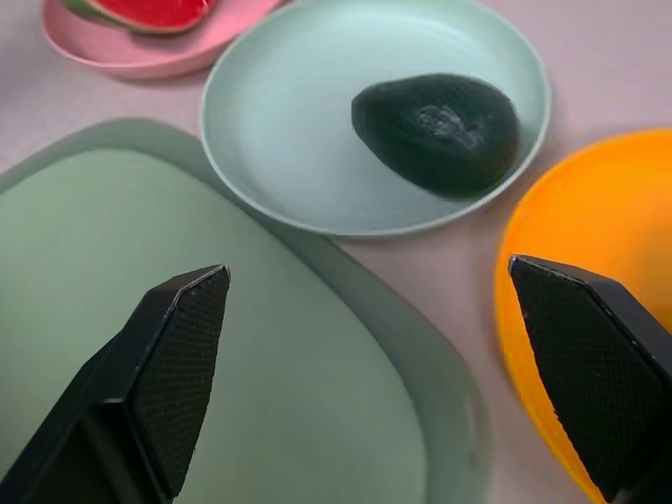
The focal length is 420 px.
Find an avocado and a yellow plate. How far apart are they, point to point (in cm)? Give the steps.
Avocado: pixel (436, 131), depth ≈ 19.4 cm
Yellow plate: pixel (613, 218), depth ≈ 20.2 cm
Offset across the image ≈ 9.9 cm
Depth offset = 20.2 − 19.4 = 0.8 cm
Total distance = √(offset across the image² + depth offset²) = √(9.9² + 0.8²) = 9.9 cm
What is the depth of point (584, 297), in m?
0.073
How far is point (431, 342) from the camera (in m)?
0.189
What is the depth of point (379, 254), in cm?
21.4
